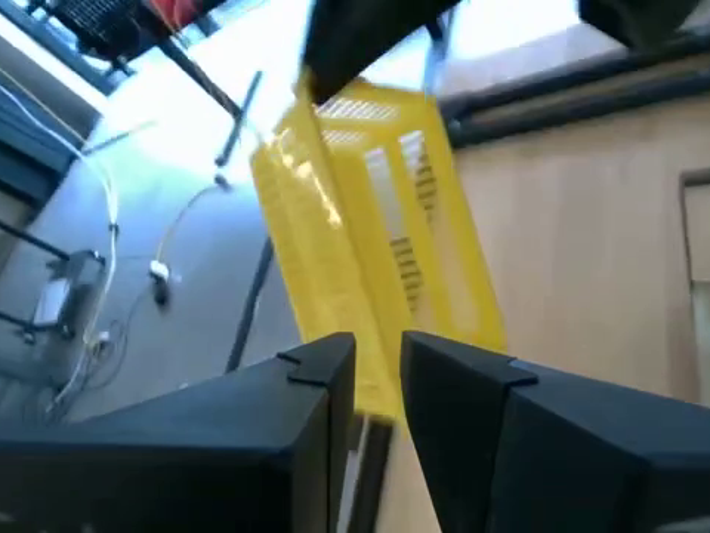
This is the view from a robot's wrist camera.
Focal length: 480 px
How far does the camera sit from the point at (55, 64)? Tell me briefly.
Approximately 3.74 meters.
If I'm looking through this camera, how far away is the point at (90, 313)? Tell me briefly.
2.78 meters.
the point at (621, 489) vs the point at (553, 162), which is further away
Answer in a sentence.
The point at (553, 162) is deeper.
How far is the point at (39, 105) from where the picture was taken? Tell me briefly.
About 3.77 meters.
